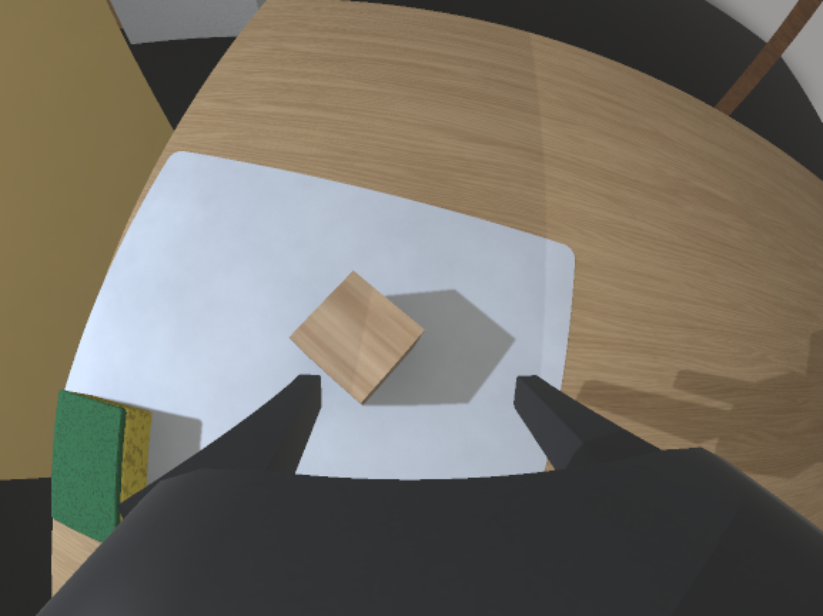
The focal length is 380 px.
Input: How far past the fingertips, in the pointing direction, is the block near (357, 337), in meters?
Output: around 0.071 meters
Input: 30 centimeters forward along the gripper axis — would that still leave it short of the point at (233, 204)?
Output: no
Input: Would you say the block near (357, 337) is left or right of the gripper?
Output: left
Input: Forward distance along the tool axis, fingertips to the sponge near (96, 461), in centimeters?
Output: around 3.4 centimeters
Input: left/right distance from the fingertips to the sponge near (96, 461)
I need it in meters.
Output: 0.189 meters left
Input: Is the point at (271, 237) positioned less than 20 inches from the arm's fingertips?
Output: yes
